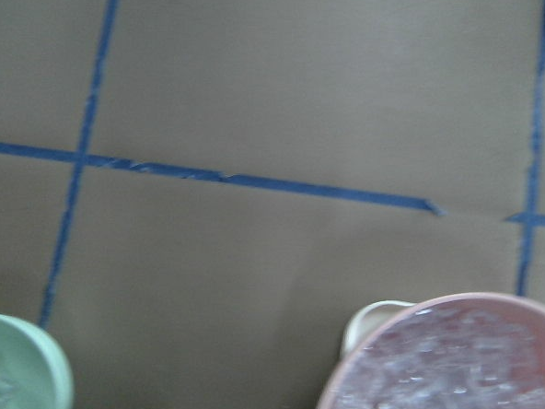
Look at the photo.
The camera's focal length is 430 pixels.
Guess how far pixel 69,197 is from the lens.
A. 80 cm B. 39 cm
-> B
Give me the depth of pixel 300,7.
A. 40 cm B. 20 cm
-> A
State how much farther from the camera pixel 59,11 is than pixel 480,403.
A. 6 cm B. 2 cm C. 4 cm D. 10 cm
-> D
